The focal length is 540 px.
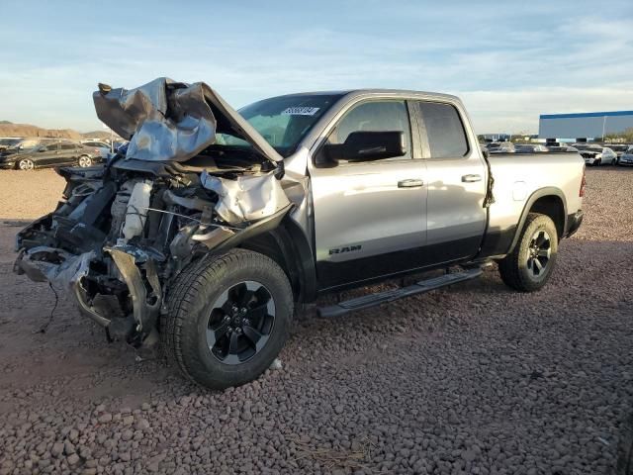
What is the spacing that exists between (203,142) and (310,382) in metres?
1.79

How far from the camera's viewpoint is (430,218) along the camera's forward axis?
185 inches

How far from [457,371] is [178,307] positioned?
80.8 inches

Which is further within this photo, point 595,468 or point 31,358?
point 31,358

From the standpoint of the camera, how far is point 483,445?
9.79ft

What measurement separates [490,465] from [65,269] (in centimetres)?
280

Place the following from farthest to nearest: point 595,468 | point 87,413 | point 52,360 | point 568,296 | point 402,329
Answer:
point 568,296 > point 402,329 > point 52,360 > point 87,413 > point 595,468

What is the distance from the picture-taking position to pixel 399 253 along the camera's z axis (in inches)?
179

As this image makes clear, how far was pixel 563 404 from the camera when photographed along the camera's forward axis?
3.44m

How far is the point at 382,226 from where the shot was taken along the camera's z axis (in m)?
4.35

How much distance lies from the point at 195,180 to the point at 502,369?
258 cm

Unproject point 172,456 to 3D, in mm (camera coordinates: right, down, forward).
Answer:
(-773, 1177, 2924)

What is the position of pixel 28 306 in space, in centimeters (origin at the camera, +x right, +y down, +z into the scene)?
(-278, 66, 525)

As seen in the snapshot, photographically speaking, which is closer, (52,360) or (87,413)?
(87,413)

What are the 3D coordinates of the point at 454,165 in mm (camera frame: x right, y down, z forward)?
(1250, -650, 4930)

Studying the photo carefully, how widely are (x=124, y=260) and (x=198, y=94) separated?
3.75 feet

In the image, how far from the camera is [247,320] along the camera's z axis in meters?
3.70

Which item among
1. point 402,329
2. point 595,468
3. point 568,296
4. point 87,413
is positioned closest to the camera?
point 595,468

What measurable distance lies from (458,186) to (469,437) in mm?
2468

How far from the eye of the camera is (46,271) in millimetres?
3732

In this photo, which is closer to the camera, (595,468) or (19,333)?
(595,468)

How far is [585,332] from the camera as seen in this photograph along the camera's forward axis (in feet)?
15.4

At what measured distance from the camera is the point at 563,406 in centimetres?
342
